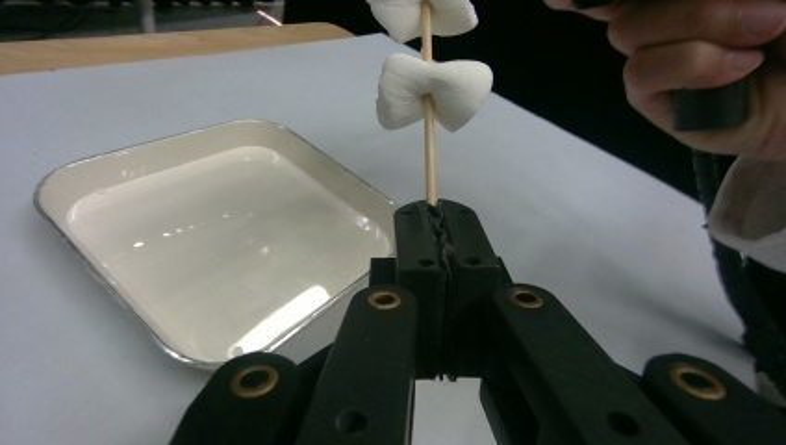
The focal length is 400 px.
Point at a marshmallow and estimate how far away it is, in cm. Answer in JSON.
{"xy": [456, 80], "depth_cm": 14.0}
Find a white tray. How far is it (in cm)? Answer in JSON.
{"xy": [225, 227], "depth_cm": 22.6}
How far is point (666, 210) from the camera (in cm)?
40.6
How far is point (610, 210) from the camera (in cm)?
37.0
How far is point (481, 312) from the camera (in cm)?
8.0
